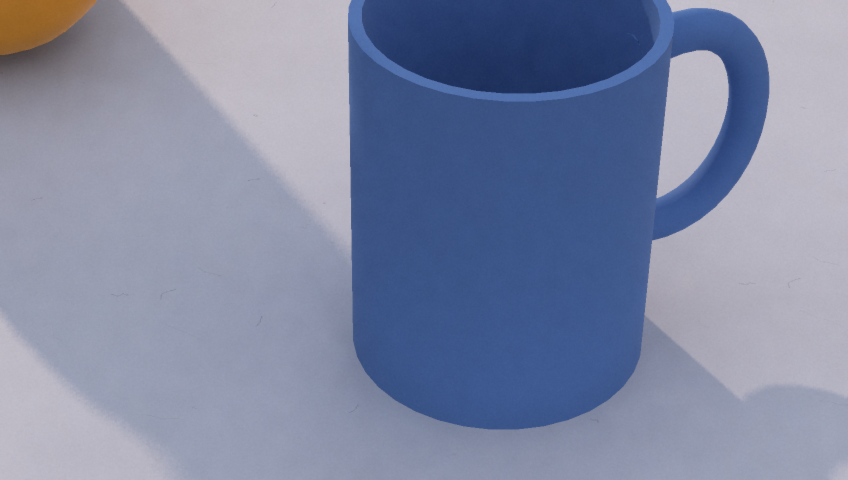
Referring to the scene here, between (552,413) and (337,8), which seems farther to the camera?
(337,8)

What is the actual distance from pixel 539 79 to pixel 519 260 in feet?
0.22

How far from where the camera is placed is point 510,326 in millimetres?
418

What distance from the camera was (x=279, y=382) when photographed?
44.9 centimetres

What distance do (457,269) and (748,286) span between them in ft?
0.34

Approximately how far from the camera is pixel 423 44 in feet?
1.47

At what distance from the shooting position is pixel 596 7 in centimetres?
43.8

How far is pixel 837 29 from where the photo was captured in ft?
1.93

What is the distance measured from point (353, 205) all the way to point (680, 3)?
0.674 ft

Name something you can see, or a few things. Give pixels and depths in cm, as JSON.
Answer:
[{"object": "mug", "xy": [522, 193], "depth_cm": 39.6}]

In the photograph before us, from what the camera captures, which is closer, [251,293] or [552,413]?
[552,413]

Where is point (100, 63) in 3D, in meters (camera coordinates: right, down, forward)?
(-0.098, -0.053, 0.566)

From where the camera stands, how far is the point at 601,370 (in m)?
0.44

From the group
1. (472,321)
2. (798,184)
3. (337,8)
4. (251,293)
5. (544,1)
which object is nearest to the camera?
(472,321)

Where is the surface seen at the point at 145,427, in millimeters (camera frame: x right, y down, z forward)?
(-65, 44, 435)

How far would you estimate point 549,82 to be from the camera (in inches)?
18.00

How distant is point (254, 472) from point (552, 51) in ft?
0.40

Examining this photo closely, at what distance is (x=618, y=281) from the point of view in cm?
42.3
